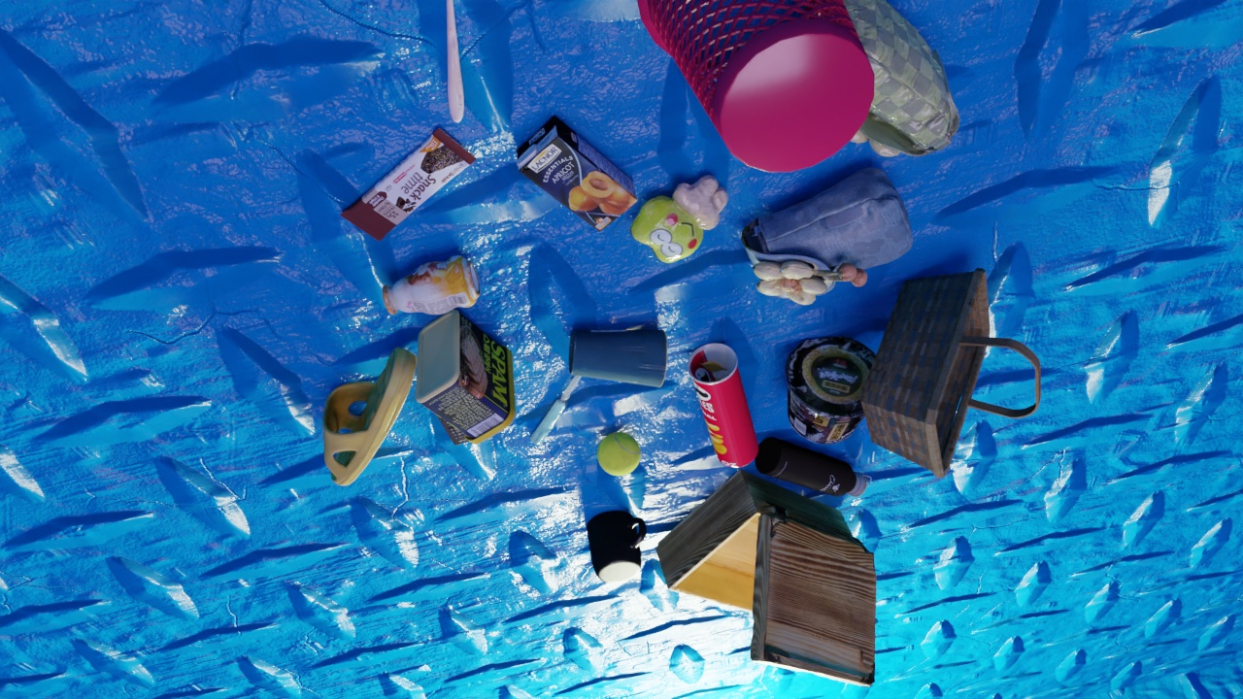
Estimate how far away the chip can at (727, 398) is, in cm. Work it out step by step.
Edges: (708, 343), (738, 467)
True size across the view ≈ 18.6 cm
Apparent size = √((738 − 708)² + (467 − 343)²) = 128 px
Focal length ≈ 890 px
Depth = focal length × true size / apparent size = 890 × 18.6 / 128 = 129.3 cm
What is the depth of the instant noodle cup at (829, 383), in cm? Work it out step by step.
Edges: (829, 336), (829, 444)
True size across the view ≈ 15.4 cm
Apparent size = 444 − 336 = 108 px
Depth = focal length × true size / apparent size = 890 × 15.4 / 108 = 126.9 cm
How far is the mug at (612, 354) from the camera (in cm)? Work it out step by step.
Edges: (569, 352), (667, 359)
True size across the view ≈ 12.8 cm
Apparent size = √((667 − 569)² + (359 − 352)²) = 98 px
Depth = focal length × true size / apparent size = 890 × 12.8 / 98 = 116.2 cm
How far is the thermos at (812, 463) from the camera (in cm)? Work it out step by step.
Edges: (758, 452), (865, 488)
True size across the view ≈ 18.7 cm
Apparent size = √((865 − 758)² + (488 − 452)²) = 113 px
Depth = focal length × true size / apparent size = 890 × 18.7 / 113 = 147.3 cm
